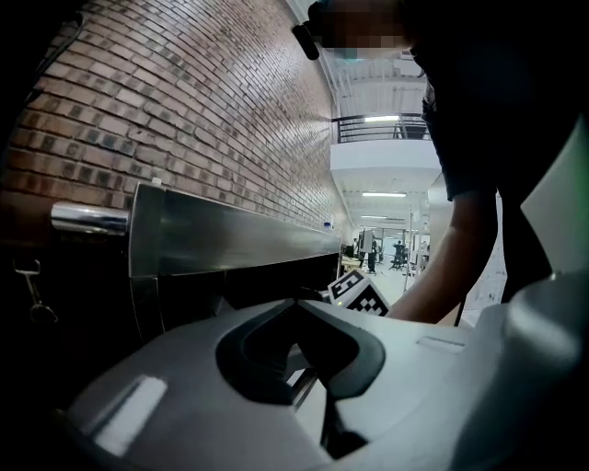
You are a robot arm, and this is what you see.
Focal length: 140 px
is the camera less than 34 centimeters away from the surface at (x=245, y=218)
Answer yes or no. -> Yes.
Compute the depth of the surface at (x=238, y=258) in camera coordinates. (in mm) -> 170 millimeters.
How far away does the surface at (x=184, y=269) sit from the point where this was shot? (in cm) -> 11.1 centimeters.
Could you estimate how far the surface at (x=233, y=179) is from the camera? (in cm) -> 68.6 centimeters.
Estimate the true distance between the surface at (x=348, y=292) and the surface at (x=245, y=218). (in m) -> 0.165 meters.
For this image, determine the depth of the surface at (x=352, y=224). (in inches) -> 202.3 inches.
